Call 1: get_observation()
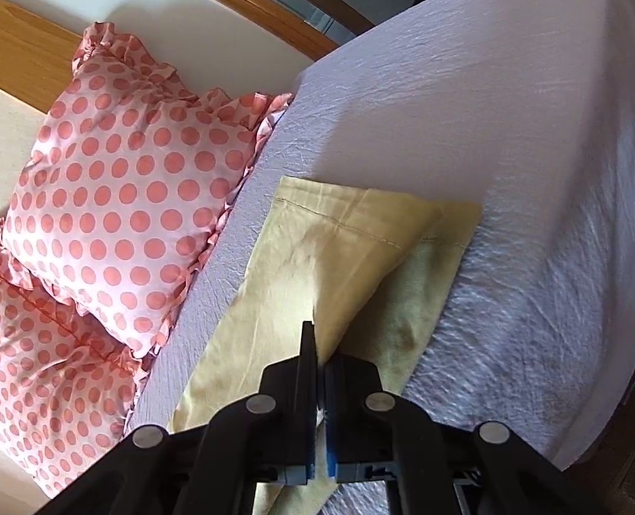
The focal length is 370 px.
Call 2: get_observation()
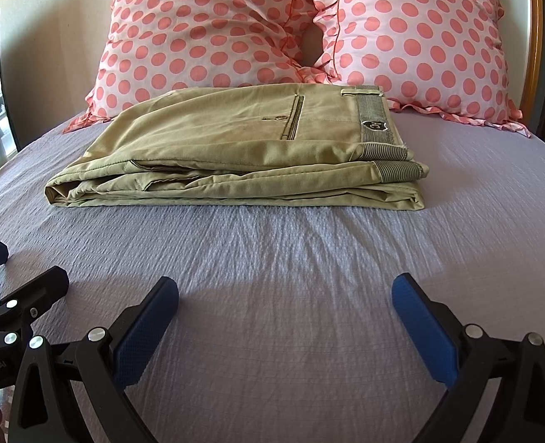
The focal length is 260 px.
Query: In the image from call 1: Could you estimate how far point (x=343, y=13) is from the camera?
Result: Estimated at 192.8 centimeters.
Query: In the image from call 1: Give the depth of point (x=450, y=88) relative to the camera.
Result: Its depth is about 16.8 centimeters.
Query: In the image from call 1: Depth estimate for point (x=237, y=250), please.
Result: Roughly 36.1 centimeters.
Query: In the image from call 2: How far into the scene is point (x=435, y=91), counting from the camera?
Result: Its depth is about 31.1 centimeters.
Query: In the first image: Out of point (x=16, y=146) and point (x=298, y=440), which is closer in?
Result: It looks like point (x=298, y=440) is nearer.
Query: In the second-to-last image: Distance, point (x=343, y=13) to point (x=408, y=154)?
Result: Just about 230.0 centimeters.
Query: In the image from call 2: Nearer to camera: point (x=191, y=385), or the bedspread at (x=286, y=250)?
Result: Looks like point (x=191, y=385).
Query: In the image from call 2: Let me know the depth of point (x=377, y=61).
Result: I'd estimate 31.8 centimeters.
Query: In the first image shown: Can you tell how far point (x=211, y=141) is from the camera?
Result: Estimated at 46.1 centimeters.
